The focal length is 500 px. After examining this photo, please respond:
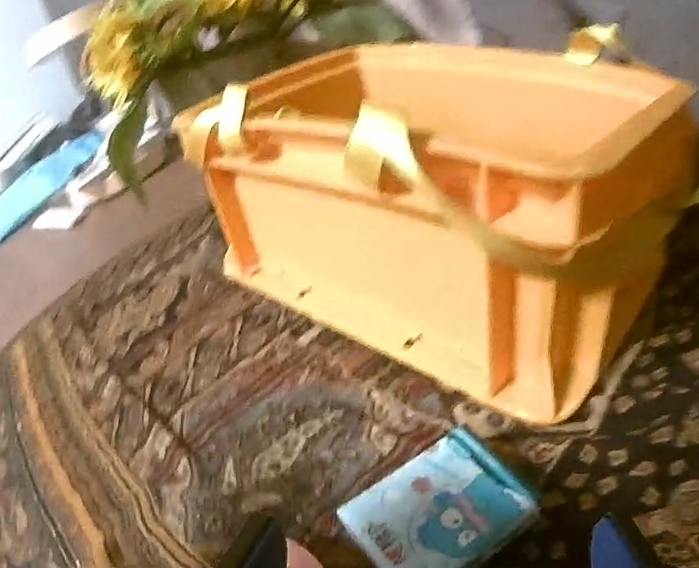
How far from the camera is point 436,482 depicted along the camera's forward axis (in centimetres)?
19.3

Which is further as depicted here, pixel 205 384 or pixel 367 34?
pixel 367 34

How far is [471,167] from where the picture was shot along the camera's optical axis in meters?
0.175

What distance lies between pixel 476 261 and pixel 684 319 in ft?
0.559

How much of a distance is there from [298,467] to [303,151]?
0.538 feet

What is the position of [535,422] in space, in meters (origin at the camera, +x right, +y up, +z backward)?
(0.090, -0.066, -0.226)

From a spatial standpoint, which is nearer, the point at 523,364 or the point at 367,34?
the point at 523,364

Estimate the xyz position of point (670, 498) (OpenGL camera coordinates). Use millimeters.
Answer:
(149, -96, -184)

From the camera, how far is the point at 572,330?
0.726 ft

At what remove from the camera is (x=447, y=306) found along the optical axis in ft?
0.831

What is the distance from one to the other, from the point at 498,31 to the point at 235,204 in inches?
13.16

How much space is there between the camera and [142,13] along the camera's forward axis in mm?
371

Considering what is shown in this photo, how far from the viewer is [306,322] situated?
345 millimetres

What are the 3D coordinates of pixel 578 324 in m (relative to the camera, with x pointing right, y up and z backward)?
(0.107, -0.017, -0.220)

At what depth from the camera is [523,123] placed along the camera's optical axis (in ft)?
1.100

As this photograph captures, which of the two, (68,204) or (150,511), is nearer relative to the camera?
(150,511)

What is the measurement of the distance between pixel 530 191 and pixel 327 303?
186 millimetres

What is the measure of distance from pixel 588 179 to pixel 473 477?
126 millimetres

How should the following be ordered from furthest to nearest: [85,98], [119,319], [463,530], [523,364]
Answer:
[85,98]
[119,319]
[523,364]
[463,530]

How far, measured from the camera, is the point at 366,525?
18.5cm

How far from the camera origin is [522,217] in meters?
0.173

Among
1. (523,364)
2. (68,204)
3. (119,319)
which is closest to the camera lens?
(523,364)

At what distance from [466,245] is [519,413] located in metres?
0.088
